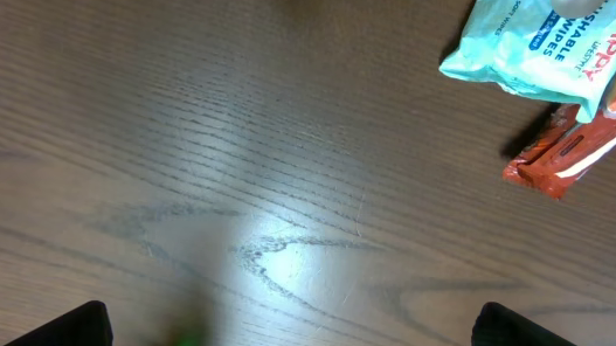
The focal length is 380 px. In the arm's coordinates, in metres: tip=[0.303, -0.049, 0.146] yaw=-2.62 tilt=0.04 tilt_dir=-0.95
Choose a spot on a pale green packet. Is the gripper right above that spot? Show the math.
Pale green packet: pixel (548, 55)
Going straight down, the gripper lands at: (290, 140)
Offset right in the image ≈ 0.126 m
Offset up in the image ≈ 0.056 m
Image right, in the arm's axes = (cos(yaw), sin(yaw)) = (cos(-2.62), sin(-2.62)) = (-0.867, -0.498)
Image up, in the arm's axes = (-sin(yaw), cos(yaw)) = (0.498, -0.867)
Move = offset right * image right + offset up * image up = 0.126 * (-0.867, -0.498) + 0.056 * (0.498, -0.867) = (-0.081, -0.111) m
Target = tip + move = (0.303, -0.049) + (-0.081, -0.111) = (0.222, -0.160) m
Length of the move = sqrt((-0.081)^2 + (-0.111)^2) = 0.137 m
Lined up (within 0.02 m)? 0.137 >= 0.02, so no
